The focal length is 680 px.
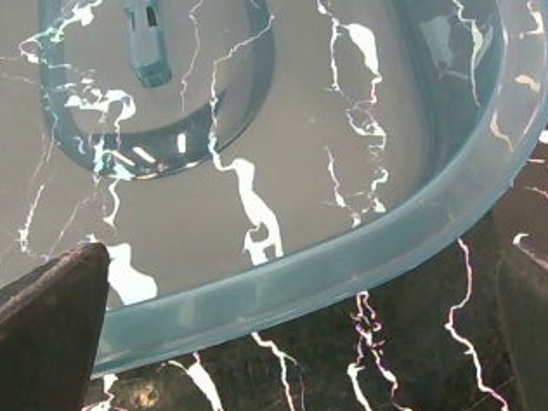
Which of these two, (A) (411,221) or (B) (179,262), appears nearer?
(A) (411,221)

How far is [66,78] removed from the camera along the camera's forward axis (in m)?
0.285

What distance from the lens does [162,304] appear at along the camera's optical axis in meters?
0.216

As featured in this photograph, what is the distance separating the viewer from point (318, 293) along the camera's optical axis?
21.8 cm

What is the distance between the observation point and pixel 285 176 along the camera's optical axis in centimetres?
24.5

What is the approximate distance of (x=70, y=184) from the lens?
262 millimetres

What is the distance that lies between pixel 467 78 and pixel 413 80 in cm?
2.0

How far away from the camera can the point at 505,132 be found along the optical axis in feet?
0.735

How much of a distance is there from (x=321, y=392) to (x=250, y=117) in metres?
0.106

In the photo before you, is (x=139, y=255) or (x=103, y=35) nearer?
(x=139, y=255)

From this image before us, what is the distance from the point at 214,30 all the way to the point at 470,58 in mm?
105

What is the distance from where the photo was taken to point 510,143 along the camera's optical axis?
222 mm

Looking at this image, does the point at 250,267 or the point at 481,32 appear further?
the point at 481,32

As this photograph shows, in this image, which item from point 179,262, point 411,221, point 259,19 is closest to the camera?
point 411,221

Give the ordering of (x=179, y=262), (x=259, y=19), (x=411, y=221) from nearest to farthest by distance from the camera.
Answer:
(x=411, y=221) < (x=179, y=262) < (x=259, y=19)

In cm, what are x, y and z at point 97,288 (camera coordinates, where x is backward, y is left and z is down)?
(-14.5, 3.7, 1.7)

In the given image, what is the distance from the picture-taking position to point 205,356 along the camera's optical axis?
0.732 ft

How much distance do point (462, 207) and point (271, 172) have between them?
7.0cm

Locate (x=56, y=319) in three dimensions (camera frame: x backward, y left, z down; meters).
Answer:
(-0.121, 0.038, 0.020)

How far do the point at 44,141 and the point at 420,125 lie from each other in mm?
148

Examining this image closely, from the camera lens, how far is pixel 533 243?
0.711 ft

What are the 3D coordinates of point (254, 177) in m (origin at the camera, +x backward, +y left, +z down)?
(-0.248, 0.007, -0.010)

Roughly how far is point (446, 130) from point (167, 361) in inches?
4.90
